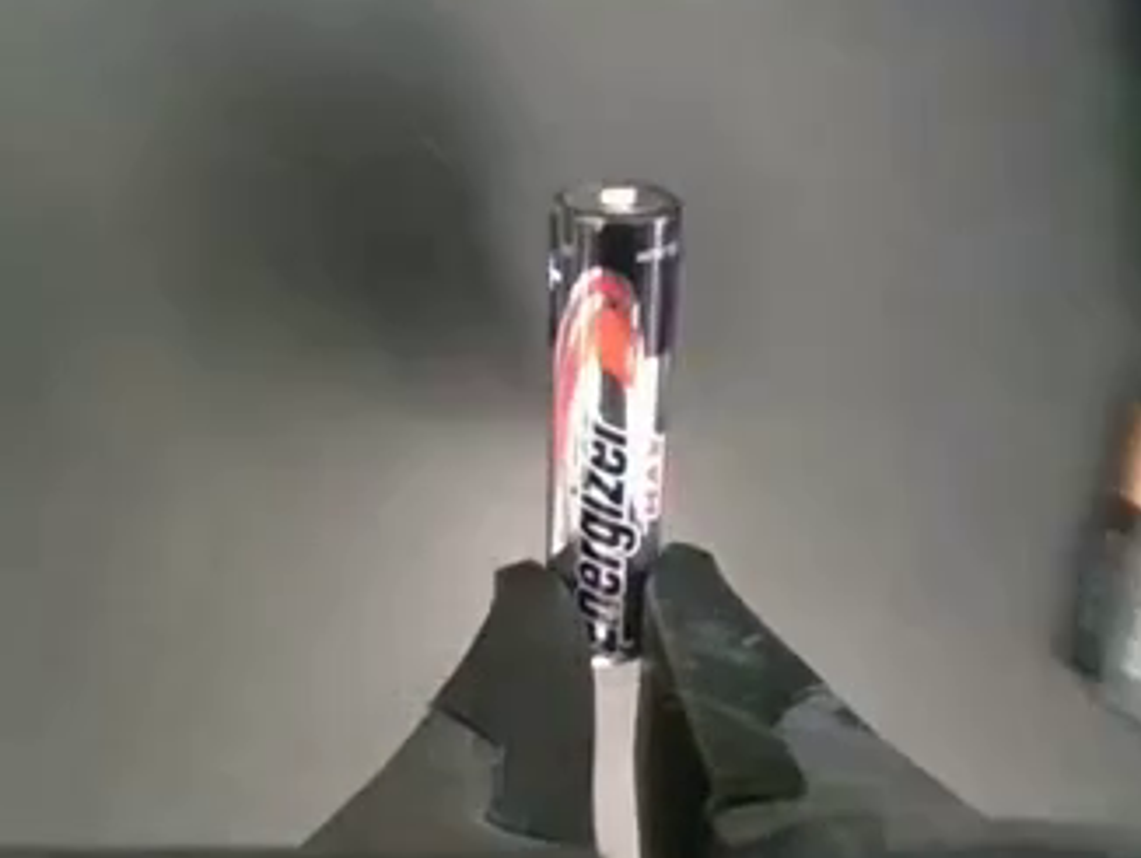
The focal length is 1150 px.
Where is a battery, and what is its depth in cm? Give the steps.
Location: (617, 218)
Endpoints: (589, 637), (619, 183)
Apparent size = √((619 − 589)² + (637 − 183)²) = 455 px
Physical size ≈ 3.6 cm
Depth = focal length × physical size ÷ apparent size = 1150 × 3.6 ÷ 455 = 9.1 cm
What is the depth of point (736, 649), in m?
0.09
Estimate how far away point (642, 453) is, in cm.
9.6
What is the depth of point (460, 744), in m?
0.07
